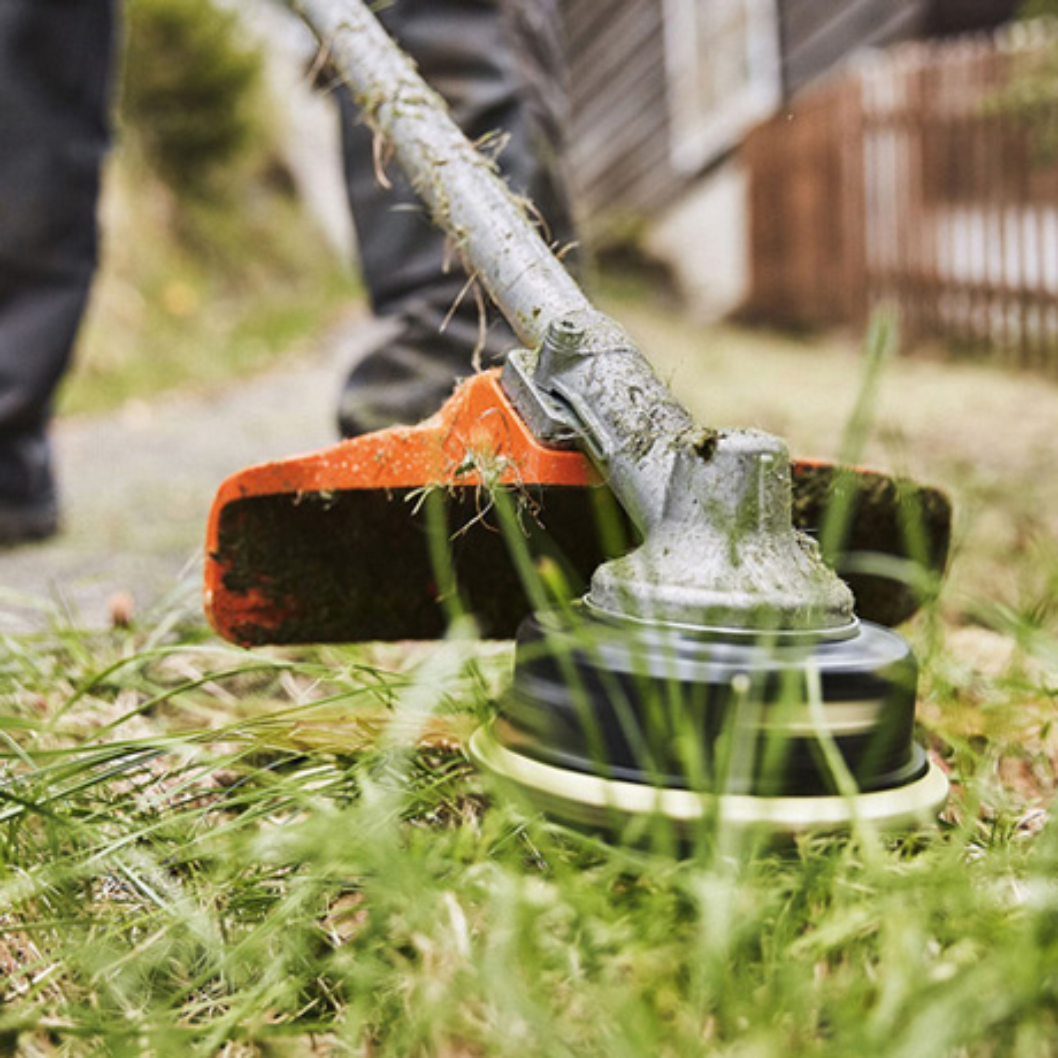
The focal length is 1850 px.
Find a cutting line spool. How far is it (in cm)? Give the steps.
Pixel: (711, 727)
Opposite edges: (486, 727), (918, 746)
Size in pixels = √((918 − 486)² + (746 − 727)²) = 432 px
Physical size ≈ 11.2 cm
Depth = focal length × physical size / size in pixels = 1850 × 11.2 / 432 = 48.0 cm
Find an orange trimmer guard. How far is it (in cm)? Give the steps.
Pixel: (461, 454)
Opposite edges: (212, 543), (944, 502)
Size in pixels = √((944 − 212)² + (543 − 502)²) = 733 px
Physical size ≈ 24.1 cm
Depth = focal length × physical size / size in pixels = 1850 × 24.1 / 733 = 60.8 cm
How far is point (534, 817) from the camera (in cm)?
48.5
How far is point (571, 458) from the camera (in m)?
0.55
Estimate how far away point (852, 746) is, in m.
0.48
